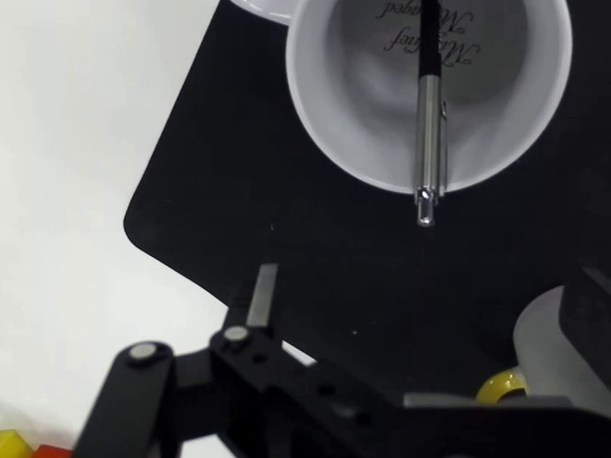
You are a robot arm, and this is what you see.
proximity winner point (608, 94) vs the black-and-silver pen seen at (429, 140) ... the black-and-silver pen seen at (429, 140)
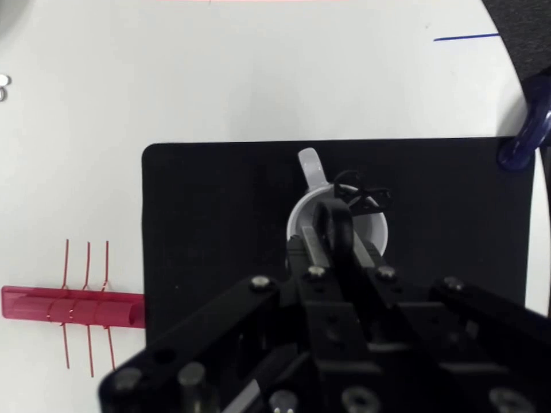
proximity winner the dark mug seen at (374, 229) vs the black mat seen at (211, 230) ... the dark mug
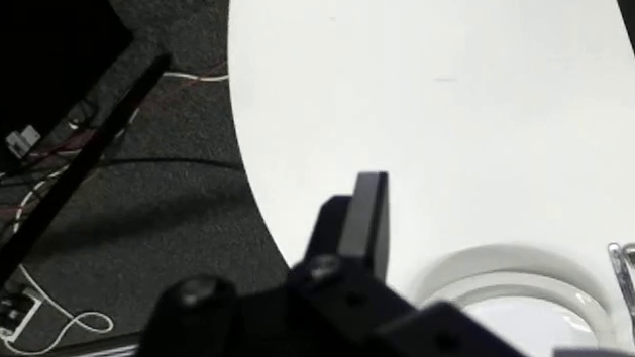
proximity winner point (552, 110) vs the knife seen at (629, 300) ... point (552, 110)
